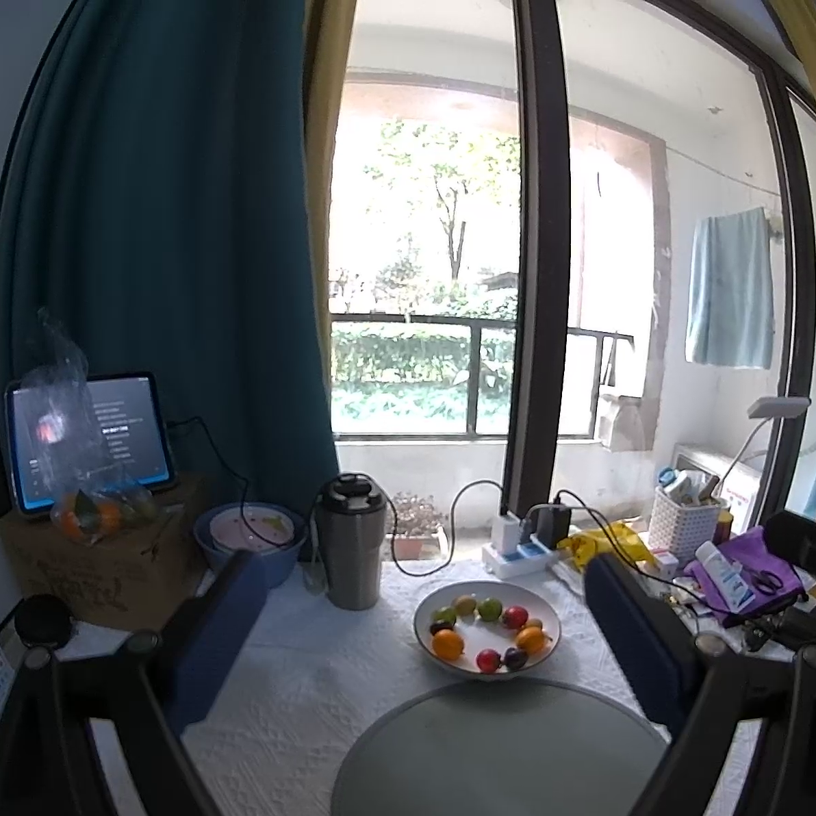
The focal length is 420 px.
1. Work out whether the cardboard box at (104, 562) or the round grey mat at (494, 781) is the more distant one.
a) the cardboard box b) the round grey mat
a
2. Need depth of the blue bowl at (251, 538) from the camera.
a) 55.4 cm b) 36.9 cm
a
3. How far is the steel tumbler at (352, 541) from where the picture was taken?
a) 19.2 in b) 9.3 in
a
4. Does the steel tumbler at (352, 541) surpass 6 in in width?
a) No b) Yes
a
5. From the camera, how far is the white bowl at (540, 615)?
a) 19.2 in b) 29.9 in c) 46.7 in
a
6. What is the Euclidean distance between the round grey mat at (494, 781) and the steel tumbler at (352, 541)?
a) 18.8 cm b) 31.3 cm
b
